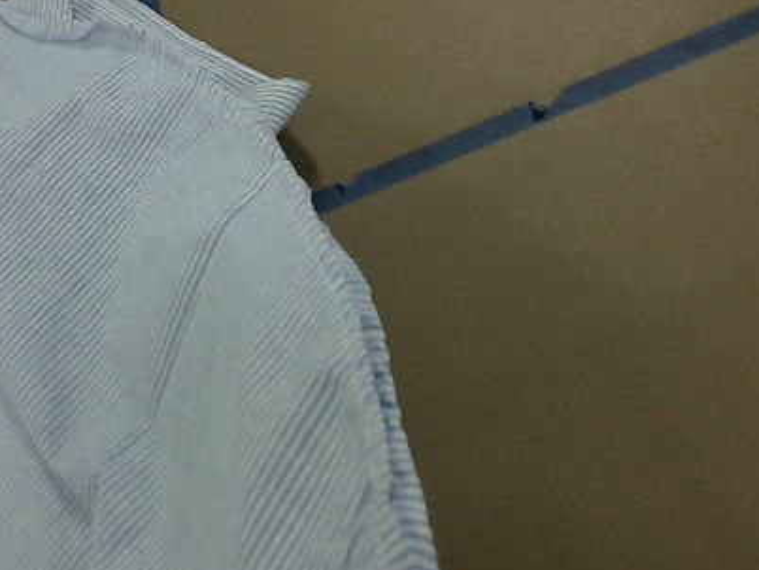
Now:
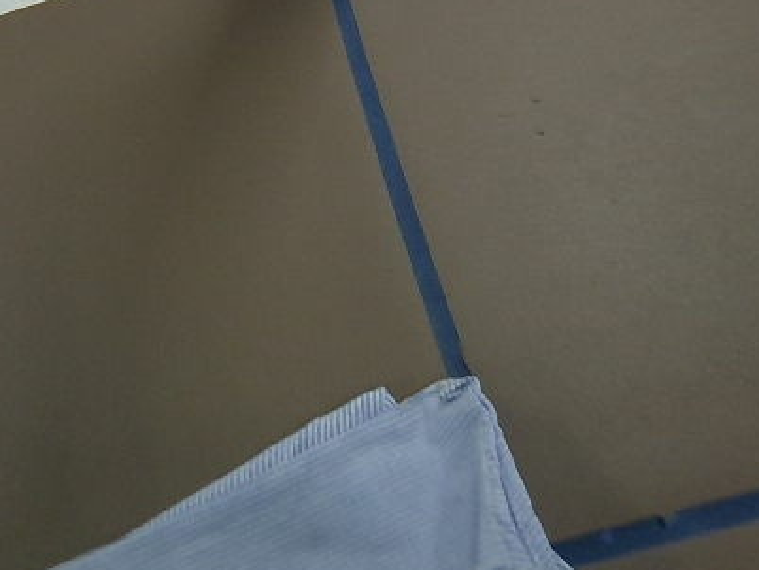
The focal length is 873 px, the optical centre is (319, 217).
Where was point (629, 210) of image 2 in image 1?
out of view
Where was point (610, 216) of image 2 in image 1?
out of view
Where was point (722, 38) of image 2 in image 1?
out of view
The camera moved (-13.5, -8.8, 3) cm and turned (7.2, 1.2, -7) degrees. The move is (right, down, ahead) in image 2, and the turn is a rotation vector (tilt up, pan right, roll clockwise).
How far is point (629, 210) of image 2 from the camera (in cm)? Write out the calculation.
In image 1: out of view, so can't triangulate
Estimated depth ≈ 37.1 cm
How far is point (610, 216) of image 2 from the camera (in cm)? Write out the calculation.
In image 1: out of view, so can't triangulate
Estimated depth ≈ 37.1 cm
